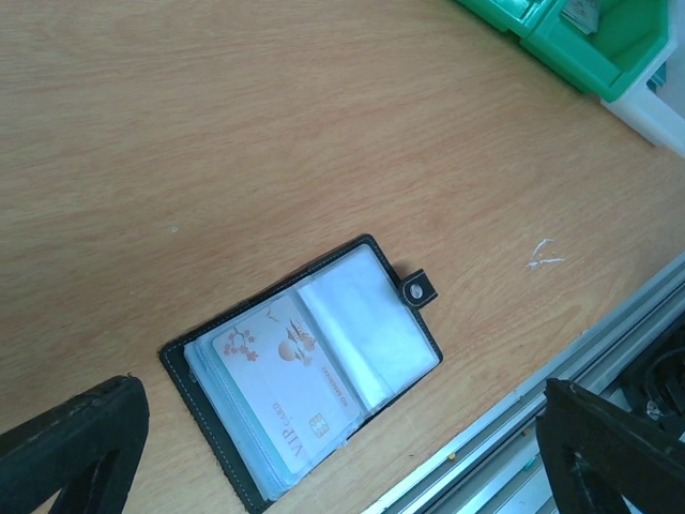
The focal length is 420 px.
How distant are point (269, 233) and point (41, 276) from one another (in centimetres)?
12.5

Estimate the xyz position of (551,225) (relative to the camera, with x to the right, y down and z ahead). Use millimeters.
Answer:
(195, -26, 382)

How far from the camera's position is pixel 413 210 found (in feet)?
1.06

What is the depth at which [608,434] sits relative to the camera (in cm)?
6.9

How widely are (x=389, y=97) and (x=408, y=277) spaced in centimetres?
15.8

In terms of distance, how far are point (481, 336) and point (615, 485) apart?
258mm

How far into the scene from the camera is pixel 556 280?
36.6cm

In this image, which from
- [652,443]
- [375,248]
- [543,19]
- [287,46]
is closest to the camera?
[652,443]

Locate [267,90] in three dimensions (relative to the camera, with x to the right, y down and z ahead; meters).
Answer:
(-0.052, -0.117, 0.298)

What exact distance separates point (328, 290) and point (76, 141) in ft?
0.56

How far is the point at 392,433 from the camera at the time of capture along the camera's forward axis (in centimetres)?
26.9

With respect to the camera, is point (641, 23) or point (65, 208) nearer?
point (65, 208)

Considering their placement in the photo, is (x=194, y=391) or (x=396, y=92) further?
(x=396, y=92)

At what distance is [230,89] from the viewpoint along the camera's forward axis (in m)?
0.29

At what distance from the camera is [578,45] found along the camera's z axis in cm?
40.3

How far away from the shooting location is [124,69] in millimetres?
261

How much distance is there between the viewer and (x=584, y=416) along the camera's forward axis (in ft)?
0.25

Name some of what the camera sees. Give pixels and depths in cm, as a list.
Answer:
- card holder (215, 429): 22.3 cm
- pale VIP credit card (280, 377): 23.7 cm
